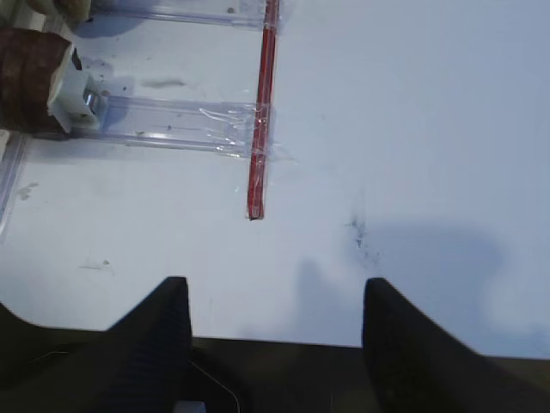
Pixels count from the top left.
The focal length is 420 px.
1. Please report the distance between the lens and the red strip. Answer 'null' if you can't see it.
Approximately 31.0cm.
